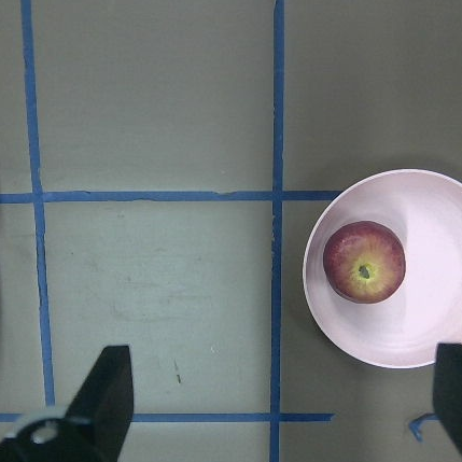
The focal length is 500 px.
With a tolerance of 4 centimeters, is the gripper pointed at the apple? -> No.
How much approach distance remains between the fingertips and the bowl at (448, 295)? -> 34.4 centimeters forward.
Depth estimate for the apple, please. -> Estimated at 43.7 centimeters.
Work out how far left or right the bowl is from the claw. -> From here, 18.6 centimeters to the right.
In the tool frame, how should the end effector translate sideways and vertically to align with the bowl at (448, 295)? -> Move 18.6 centimeters to the right and 9.5 centimeters down.
